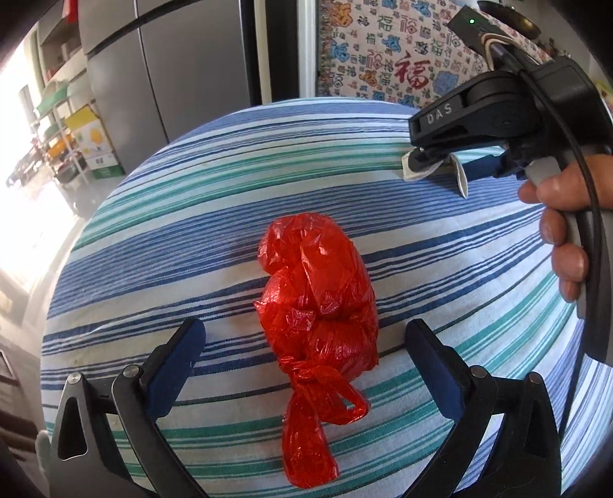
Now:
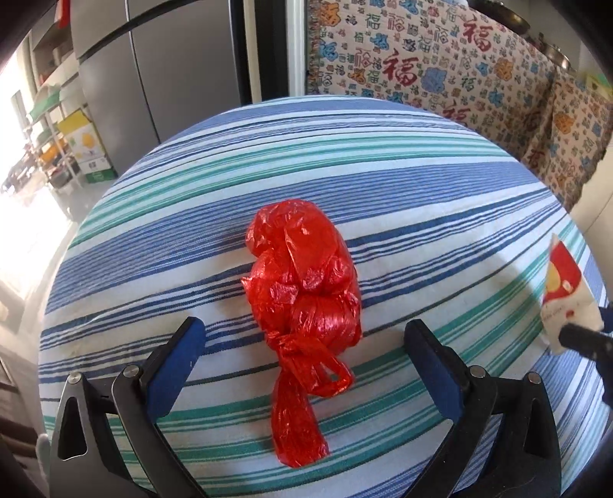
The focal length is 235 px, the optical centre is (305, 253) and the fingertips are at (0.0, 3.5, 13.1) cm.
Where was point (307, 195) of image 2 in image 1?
[321, 205]
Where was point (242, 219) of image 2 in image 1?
[253, 229]
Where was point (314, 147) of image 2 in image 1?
[328, 152]
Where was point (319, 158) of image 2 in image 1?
[333, 164]
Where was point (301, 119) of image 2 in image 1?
[314, 122]
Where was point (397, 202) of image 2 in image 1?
[413, 214]
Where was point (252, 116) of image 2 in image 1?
[263, 118]
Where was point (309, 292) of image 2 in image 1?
[326, 318]
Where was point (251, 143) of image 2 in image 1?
[262, 146]
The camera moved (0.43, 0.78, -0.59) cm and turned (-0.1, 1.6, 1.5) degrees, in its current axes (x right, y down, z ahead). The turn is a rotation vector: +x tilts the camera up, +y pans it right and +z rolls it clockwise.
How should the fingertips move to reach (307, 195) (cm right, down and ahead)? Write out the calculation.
In image 1: (321, 205)
Lens distortion: small
Corrected for the turn = (321, 205) rotated by (0.1, -1.6, -1.5) degrees = (313, 204)
Parallax in y = 204 − 195 = 9 px, too small to triangulate
Depth by eye ≈ 16.3 cm
Right of the camera = (x − centre x) × depth / focal length = (307 − 305) × 16.3 / 235 = 0.1 cm
Down from the camera = (y − centre y) × depth / focal length = (195 − 253) × 16.3 / 235 = -4.0 cm
From the fingertips = (right, down, depth) − fingertips = (0.1, -4.0, 16.3) − (0.0, 3.5, 13.1) = (0.1, -7.5, 3.2) cm
Between the fingers? no
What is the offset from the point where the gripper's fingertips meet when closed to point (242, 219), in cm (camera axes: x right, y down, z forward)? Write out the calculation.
In image 1: (253, 229)
Lens distortion: small
Corrected for the turn = (253, 229) rotated by (0.1, -1.6, -1.5) degrees = (245, 230)
Parallax in y = 230 − 219 = 11 px
Pixels from centre = 230 − 253 = -23 px
Depth = (focal length × move down − pixels from centre × move ahead) / parallax = (235 × 0.78 − (-23) × (-0.59)) / 11 = (183.3 − 13.57) / 11 = 169.73 / 11 = 15.4 cm
Right of the camera ≈ -4.3 cm
Down from the camera ≈ -2.3 cm
From the fingertips = (right, down, depth) − fingertips = (-4.3, -2.3, 15.4) − (0.0, 3.5, 13.1) = (-4.3, -5.8, 2.3) cm
Between the fingers? no
